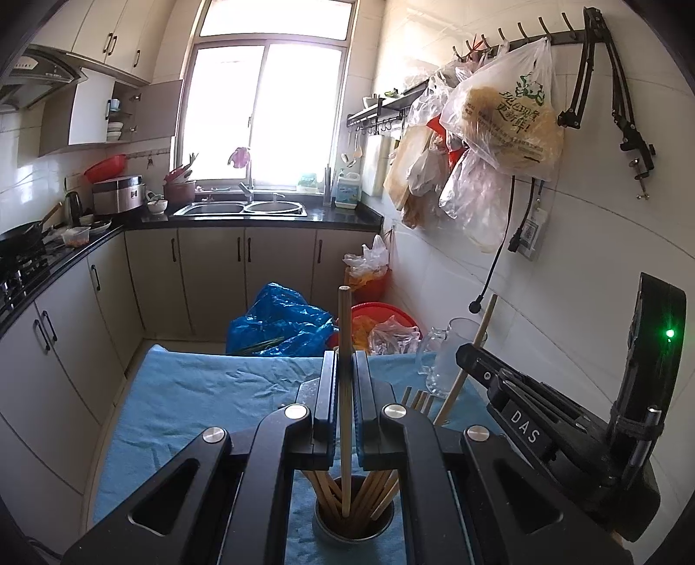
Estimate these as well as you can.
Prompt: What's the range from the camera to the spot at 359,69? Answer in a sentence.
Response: I'd say 140.0 cm.

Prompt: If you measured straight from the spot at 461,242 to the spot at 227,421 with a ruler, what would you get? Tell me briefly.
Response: Around 77.7 cm, point to point.

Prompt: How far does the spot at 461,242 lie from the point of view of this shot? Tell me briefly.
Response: Somewhere near 77.2 cm.

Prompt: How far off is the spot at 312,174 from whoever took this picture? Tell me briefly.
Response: 173.0 cm or so.

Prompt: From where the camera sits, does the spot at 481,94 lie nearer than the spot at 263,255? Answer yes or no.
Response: yes

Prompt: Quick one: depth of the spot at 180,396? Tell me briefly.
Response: Estimated at 38.8 cm.

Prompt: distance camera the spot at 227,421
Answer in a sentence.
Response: It's about 37.4 cm away.

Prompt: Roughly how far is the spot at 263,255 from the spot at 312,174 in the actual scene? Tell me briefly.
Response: Somewhere around 76.2 cm.

